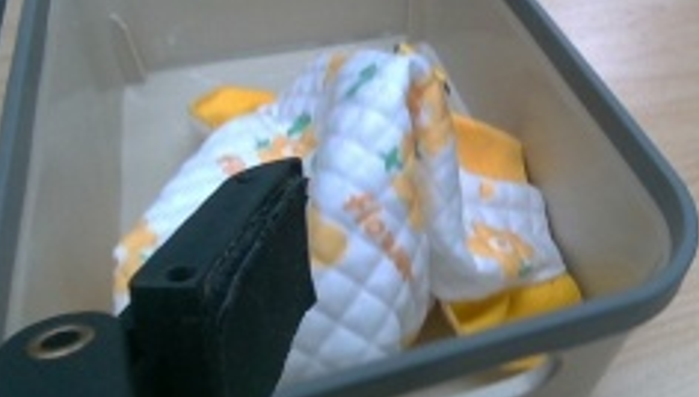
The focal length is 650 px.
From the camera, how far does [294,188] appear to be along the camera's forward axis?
3.80 inches

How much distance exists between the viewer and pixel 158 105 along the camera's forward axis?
0.35 metres

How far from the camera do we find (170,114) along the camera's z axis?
0.35 metres

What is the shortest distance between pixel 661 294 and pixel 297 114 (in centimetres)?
16.9

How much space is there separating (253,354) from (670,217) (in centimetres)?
14.9

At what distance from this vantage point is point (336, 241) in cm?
18.3

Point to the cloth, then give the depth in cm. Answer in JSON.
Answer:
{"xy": [377, 191], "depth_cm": 18.7}

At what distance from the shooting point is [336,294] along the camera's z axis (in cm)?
18.0

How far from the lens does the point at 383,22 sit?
380mm

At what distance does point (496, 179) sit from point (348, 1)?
0.16 meters

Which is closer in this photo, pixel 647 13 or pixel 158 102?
pixel 158 102

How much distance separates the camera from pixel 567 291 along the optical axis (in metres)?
0.24

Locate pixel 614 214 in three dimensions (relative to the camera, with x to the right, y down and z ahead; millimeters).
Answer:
(93, 6, 215)

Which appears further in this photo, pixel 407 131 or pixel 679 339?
pixel 679 339

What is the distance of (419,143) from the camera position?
8.18 inches

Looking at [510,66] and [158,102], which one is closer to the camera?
[510,66]

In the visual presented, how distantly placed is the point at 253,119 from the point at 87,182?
0.07 meters

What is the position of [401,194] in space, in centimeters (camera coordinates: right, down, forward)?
(1.6, -0.1, 19.1)
